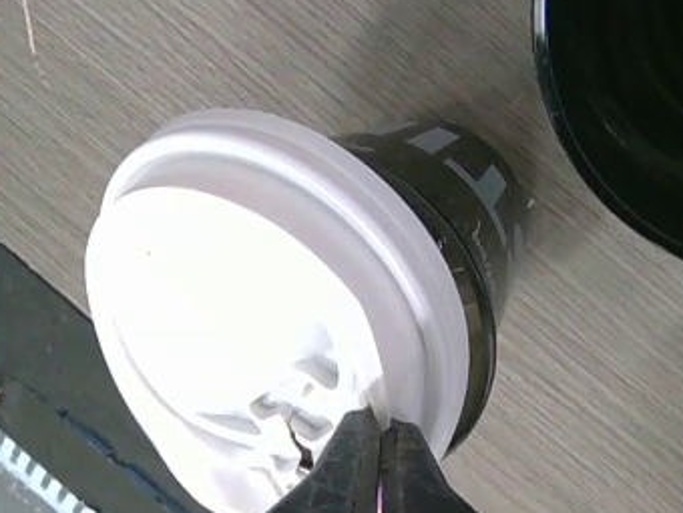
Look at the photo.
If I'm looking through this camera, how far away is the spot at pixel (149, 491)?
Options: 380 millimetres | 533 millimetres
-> 380 millimetres
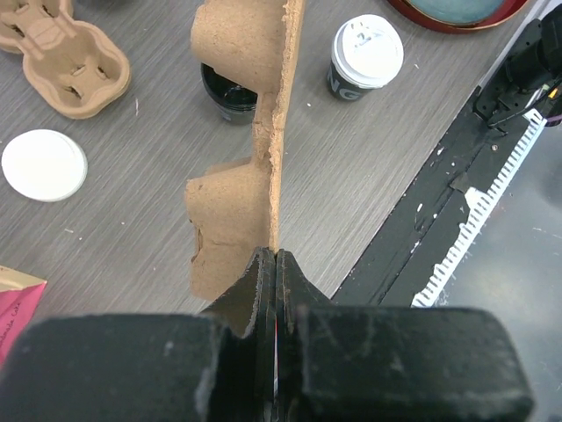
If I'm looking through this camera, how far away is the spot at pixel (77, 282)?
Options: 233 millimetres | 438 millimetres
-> 438 millimetres
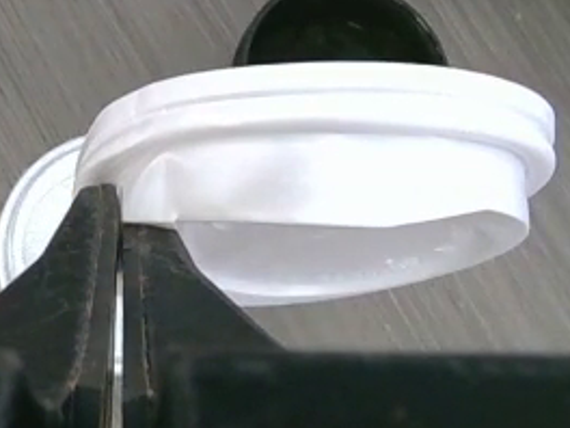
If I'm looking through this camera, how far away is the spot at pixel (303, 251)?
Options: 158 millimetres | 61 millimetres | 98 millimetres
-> 158 millimetres
